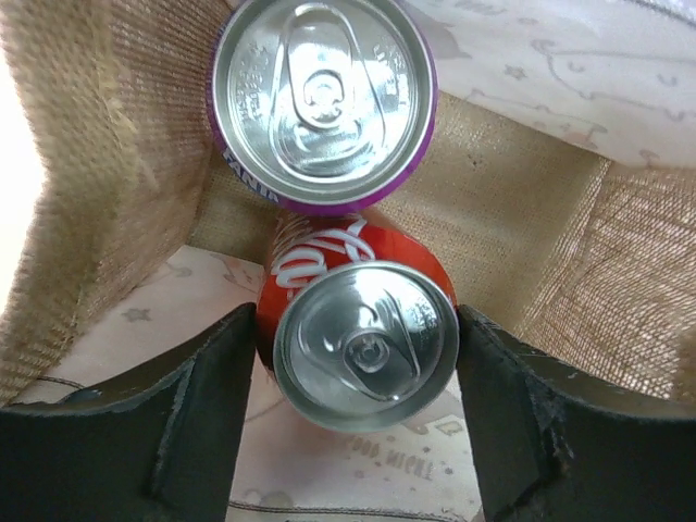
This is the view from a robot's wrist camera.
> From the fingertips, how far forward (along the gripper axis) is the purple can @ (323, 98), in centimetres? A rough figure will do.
1 centimetre
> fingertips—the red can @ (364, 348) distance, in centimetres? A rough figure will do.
4 centimetres
